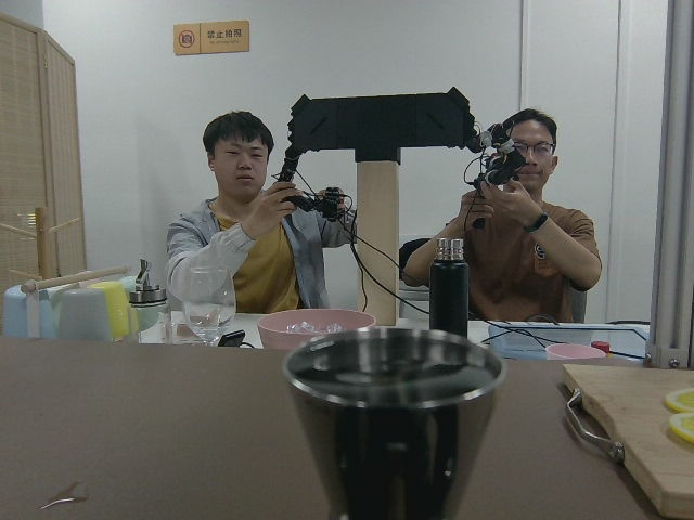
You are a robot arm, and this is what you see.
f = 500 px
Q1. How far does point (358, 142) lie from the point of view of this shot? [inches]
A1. 46.9 inches

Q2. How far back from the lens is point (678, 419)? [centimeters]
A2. 35.2 centimeters

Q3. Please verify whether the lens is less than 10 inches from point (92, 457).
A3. no

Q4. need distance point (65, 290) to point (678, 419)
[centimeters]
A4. 82.6 centimeters

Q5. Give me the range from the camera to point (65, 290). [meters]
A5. 0.809 meters

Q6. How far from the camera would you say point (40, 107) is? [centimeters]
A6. 181.7 centimeters

